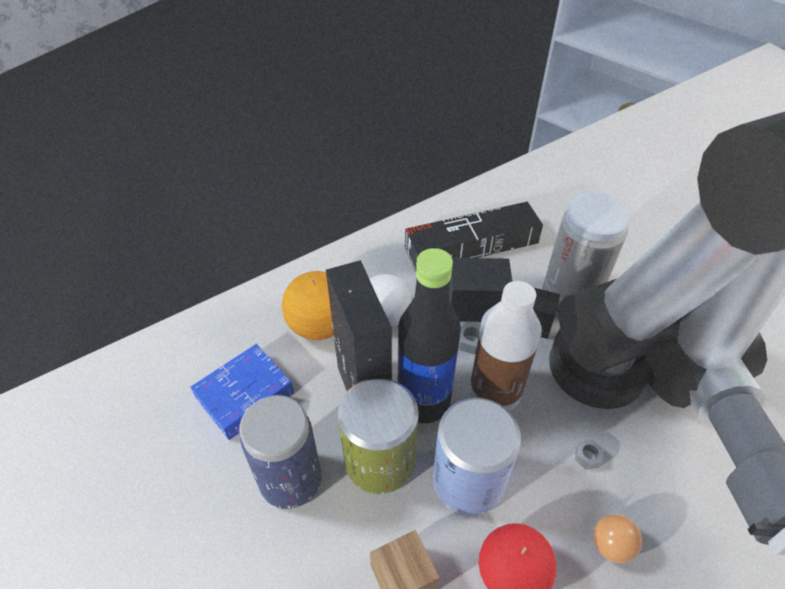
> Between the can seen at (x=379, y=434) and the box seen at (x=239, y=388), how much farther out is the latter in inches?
5.0 in
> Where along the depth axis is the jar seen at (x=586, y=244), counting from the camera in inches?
26.8 in
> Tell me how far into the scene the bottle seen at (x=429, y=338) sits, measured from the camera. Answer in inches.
22.5 in
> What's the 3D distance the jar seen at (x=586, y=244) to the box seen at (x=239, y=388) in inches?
16.1 in
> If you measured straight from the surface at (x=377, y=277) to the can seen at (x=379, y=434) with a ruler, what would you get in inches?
9.2 in
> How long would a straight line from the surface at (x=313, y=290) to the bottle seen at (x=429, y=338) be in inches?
7.4 in
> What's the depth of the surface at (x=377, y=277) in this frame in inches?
29.1 in
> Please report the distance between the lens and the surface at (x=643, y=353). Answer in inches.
25.4 in
